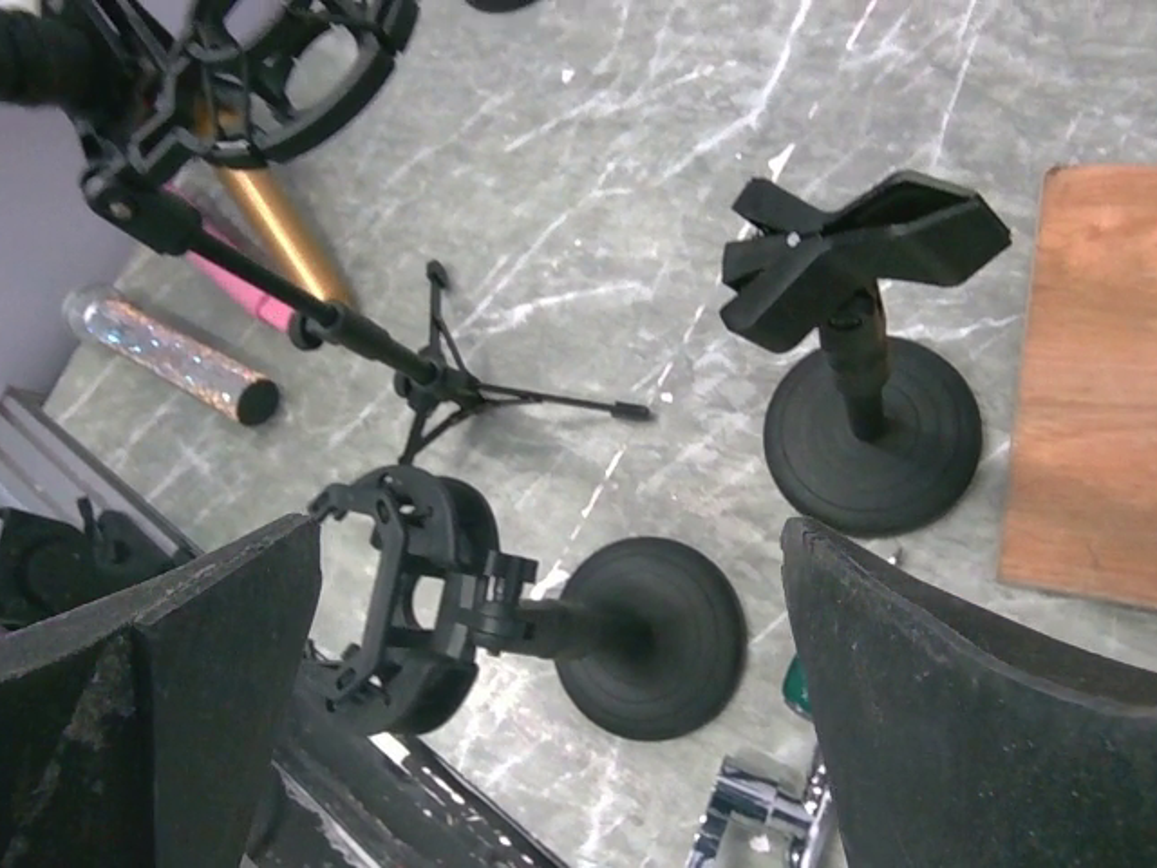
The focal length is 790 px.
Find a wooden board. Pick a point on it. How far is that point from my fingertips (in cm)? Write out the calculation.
Where the fingertips would meet: pixel (546, 529), depth ≈ 14.9 cm
Wooden board: pixel (1134, 525), depth ≈ 35.6 cm
Ahead = object depth - fingertip depth = 35.6 - 14.9 = 20.7 cm
Right of the fingertips ≈ 26.2 cm
Down from the fingertips ≈ 2.5 cm
Total distance = sqrt(ahead^2 + right^2 + down^2) = sqrt(20.7^2 + 26.2^2 + 2.5^2) = 33.5 cm
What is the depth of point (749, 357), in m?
0.46
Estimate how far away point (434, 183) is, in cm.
58.2
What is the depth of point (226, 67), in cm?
24.5
